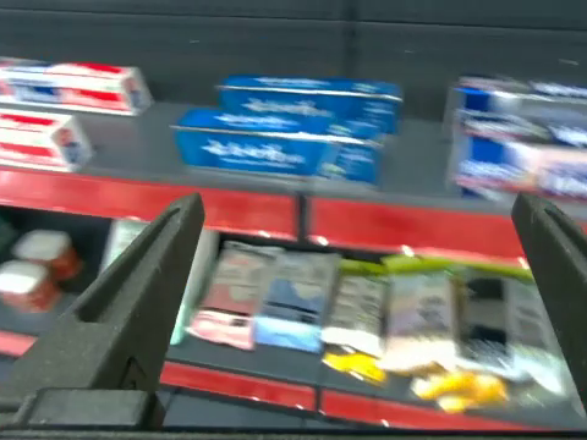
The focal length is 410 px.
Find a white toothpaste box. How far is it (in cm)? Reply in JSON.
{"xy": [31, 139], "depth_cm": 37.8}
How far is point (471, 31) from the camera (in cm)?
50.9
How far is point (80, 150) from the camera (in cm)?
40.4
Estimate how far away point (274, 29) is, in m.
0.56
